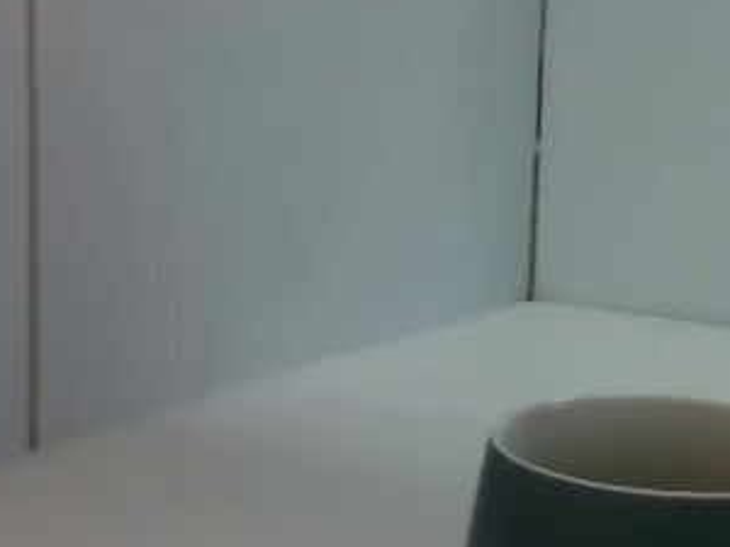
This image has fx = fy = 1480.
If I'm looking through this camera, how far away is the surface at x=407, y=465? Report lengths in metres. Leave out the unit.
0.605
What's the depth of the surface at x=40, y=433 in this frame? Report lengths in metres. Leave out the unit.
0.623
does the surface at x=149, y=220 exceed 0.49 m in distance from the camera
Yes
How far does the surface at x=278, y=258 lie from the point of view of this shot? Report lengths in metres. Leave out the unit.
0.731
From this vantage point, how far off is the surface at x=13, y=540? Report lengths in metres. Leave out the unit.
0.520
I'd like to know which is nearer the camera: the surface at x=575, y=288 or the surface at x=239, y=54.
surface at x=239, y=54
